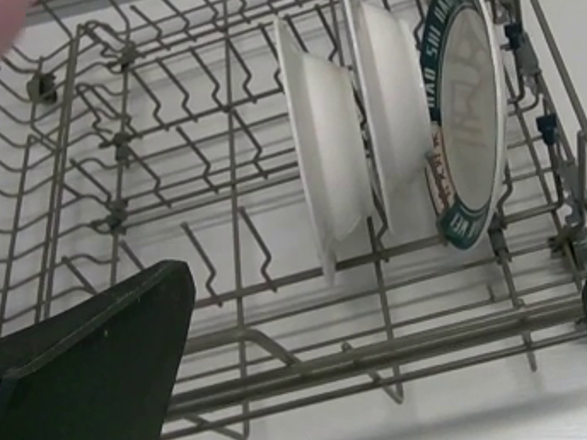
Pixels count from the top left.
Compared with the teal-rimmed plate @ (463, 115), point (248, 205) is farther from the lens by 133 mm.
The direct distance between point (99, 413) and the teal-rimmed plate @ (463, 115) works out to 380 mm.
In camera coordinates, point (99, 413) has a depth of 112 mm.
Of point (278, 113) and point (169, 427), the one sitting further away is point (278, 113).
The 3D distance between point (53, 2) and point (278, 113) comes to 394 mm.
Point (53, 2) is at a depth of 843 mm.
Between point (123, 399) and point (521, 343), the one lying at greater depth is point (521, 343).
